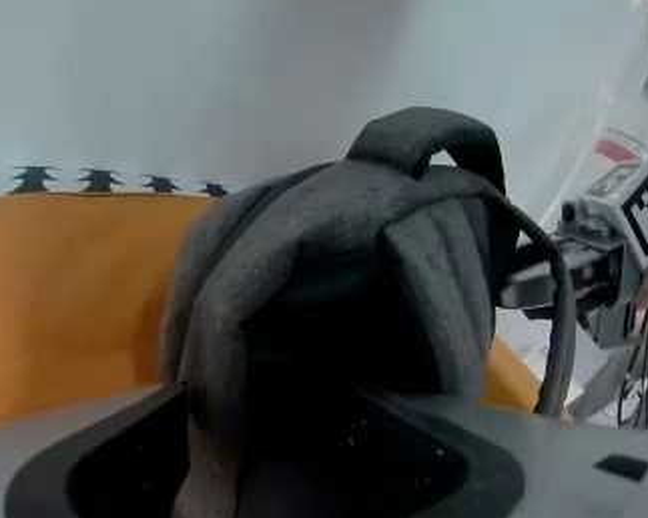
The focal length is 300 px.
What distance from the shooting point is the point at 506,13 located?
1.350 ft

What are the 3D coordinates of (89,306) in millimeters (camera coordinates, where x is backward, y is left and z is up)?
(-184, 172, -39)

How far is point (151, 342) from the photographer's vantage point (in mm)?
219

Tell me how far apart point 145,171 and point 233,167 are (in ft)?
0.346

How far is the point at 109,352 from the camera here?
0.647 feet

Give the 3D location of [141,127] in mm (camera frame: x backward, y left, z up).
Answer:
(-255, 183, 134)

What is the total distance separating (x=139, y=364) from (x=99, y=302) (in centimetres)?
6.2

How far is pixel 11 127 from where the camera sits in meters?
0.176

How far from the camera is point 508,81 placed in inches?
20.72

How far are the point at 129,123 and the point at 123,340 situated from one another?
211 mm

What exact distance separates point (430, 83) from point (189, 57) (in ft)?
1.175

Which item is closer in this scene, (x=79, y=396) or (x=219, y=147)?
(x=79, y=396)

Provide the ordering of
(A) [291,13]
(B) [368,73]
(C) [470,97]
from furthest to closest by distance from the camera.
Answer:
(C) [470,97], (B) [368,73], (A) [291,13]

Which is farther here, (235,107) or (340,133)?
(340,133)

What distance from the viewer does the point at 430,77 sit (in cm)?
41.8

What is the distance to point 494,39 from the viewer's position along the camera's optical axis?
17.18 inches

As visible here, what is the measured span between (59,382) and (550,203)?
143.1 cm

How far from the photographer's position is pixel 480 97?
0.507 metres

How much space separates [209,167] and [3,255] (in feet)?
0.768

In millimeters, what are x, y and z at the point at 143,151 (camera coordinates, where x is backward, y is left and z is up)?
(-271, 188, 113)

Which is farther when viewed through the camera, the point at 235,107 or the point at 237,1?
the point at 235,107

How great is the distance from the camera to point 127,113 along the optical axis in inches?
9.38

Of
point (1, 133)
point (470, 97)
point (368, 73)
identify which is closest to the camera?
point (1, 133)
